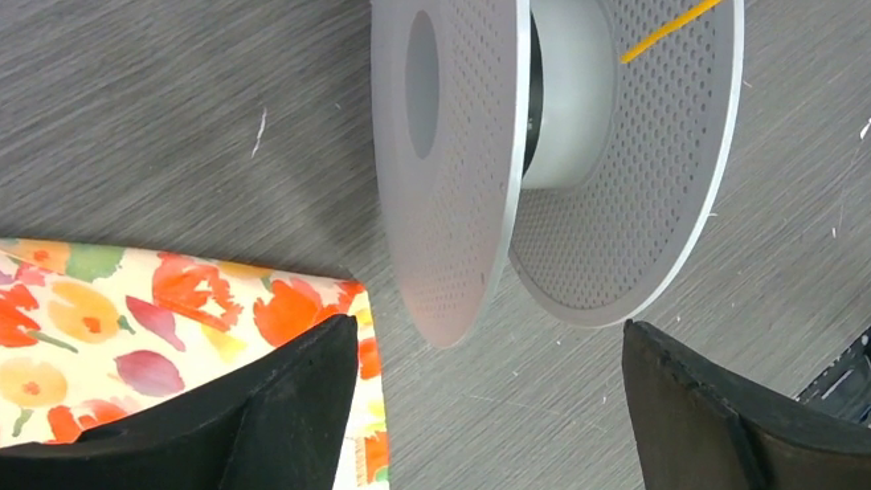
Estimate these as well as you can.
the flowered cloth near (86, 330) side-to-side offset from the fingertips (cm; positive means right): -19
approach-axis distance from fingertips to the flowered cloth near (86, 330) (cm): 6
